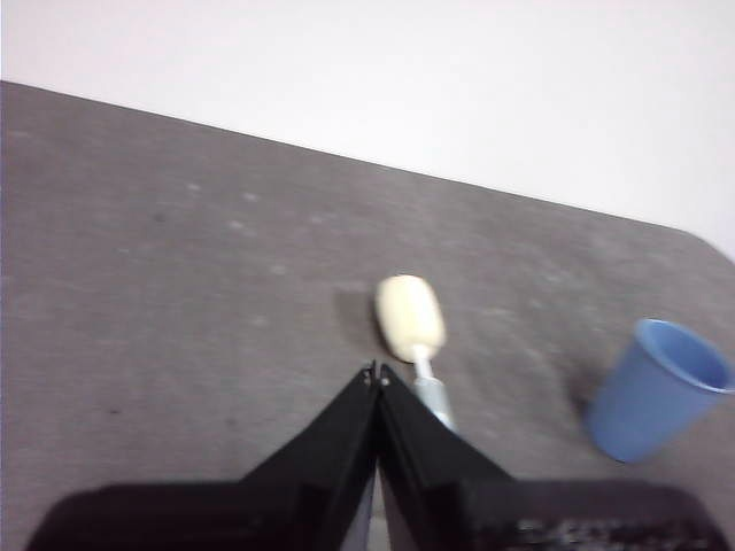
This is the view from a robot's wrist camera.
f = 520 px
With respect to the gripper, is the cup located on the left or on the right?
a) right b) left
a
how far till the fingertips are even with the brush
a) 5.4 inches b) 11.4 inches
b
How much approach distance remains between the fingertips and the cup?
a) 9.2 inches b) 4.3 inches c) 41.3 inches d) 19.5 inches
a
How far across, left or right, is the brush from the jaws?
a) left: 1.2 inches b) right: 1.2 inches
b
